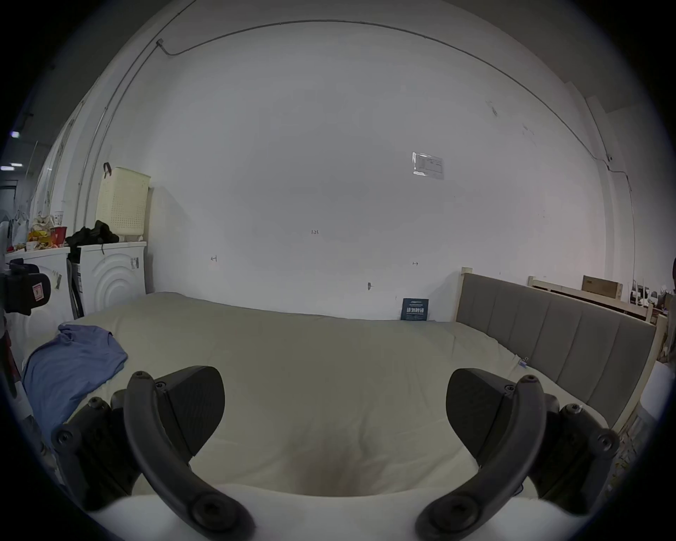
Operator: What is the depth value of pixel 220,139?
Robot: It's roughly 1021mm from the lens.
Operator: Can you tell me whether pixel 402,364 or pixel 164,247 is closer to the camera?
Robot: That would be pixel 402,364.
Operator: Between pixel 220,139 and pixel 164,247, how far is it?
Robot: ~872mm
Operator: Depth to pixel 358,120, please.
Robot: Somewhere near 1038mm.
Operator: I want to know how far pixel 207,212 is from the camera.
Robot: That's 1081mm.
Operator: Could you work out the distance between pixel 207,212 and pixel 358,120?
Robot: approx 1134mm
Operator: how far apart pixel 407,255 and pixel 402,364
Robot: roughly 691mm
